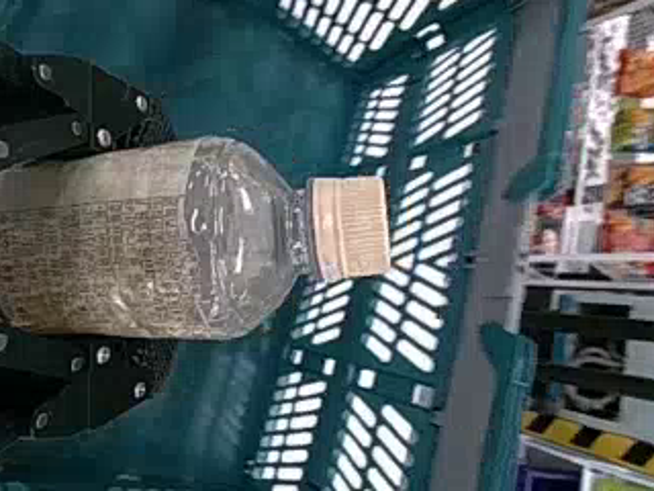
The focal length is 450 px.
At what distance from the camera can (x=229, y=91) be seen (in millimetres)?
404

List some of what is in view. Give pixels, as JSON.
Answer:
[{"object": "bottle", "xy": [125, 240]}]

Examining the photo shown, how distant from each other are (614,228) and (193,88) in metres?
1.15

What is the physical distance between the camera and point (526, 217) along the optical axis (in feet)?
0.84

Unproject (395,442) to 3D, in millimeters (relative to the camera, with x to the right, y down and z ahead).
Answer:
(42, 121, 271)

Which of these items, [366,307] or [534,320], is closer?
[366,307]

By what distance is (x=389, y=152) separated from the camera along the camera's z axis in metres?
0.39

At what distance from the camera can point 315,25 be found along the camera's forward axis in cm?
41.9

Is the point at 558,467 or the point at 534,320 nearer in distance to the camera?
the point at 534,320

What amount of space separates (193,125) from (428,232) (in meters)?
0.22

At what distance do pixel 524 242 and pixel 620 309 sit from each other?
200.4cm

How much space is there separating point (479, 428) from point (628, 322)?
1.07 m

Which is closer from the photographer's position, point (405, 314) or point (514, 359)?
point (514, 359)

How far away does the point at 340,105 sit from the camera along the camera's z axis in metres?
0.47

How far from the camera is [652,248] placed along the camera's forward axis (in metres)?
1.08

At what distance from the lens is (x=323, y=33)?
0.43 meters

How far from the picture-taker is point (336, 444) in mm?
313

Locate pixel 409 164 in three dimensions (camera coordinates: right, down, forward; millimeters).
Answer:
(68, -67, 364)
